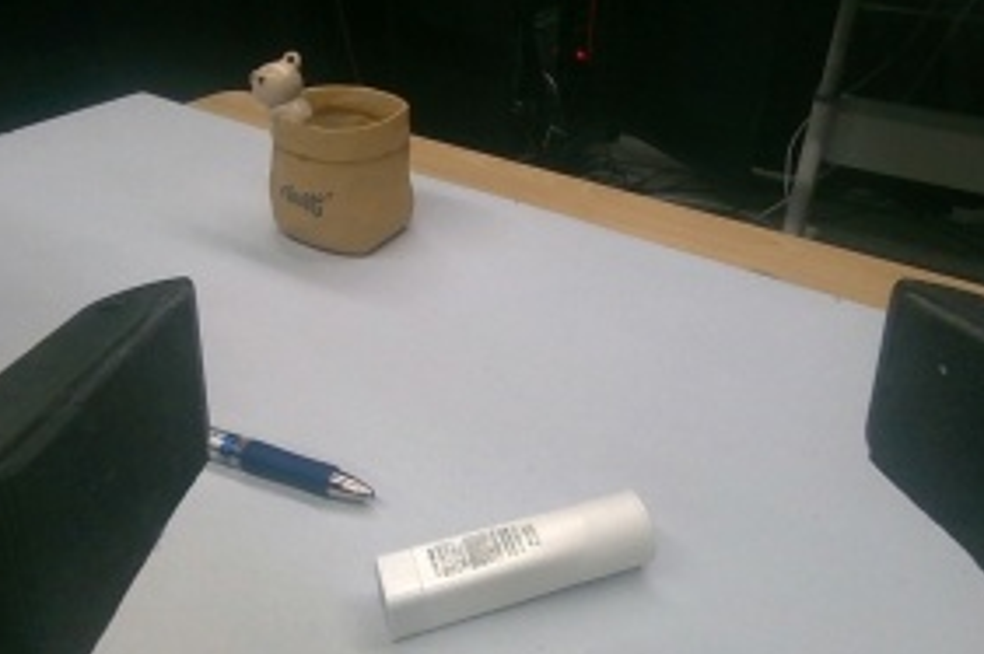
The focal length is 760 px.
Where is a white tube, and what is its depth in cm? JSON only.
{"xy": [453, 578], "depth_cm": 23.1}
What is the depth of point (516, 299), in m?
0.402
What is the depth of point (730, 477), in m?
0.293
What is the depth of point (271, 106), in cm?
41.6
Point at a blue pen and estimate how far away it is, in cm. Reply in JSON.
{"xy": [243, 452], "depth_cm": 29.1}
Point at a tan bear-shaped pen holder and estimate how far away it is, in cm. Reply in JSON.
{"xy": [320, 187], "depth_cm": 41.8}
